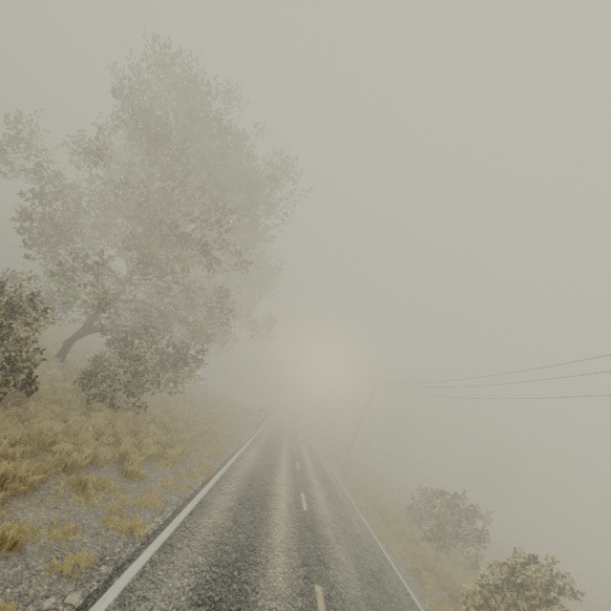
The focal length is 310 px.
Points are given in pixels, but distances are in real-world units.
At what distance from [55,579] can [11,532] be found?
959 millimetres

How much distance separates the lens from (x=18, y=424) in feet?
27.2

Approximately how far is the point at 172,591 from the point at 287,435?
102 ft

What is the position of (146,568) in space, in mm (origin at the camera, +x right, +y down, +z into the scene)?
(-2760, 4567, 5305)

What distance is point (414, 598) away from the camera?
9.45 m

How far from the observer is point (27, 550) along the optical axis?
4.74 metres

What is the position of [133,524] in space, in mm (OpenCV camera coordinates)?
(-3622, 4606, 6422)

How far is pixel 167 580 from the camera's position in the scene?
522 centimetres

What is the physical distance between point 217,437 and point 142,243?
11.8m

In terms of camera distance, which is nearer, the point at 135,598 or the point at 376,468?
the point at 135,598

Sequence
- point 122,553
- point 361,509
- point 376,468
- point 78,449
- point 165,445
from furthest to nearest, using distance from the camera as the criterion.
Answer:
point 376,468 → point 361,509 → point 165,445 → point 78,449 → point 122,553

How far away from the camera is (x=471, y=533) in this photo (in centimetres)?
1634

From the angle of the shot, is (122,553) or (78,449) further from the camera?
(78,449)

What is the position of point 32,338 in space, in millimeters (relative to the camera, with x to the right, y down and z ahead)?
(-7744, 936, 8680)

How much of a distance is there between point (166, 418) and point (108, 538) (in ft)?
34.8

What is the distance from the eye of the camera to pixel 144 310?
21000 millimetres

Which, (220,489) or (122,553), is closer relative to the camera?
(122,553)

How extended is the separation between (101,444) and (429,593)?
1230 cm

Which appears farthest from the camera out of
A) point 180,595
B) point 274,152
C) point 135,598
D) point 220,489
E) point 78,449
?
point 274,152

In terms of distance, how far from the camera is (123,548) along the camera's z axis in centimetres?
577
